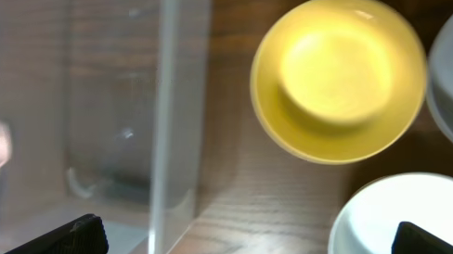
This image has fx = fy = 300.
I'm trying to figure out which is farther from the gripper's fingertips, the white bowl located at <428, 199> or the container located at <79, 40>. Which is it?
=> the container
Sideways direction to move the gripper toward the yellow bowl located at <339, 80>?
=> right
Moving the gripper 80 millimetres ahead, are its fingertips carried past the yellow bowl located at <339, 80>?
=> no
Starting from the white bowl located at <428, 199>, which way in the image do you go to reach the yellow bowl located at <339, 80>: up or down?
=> up
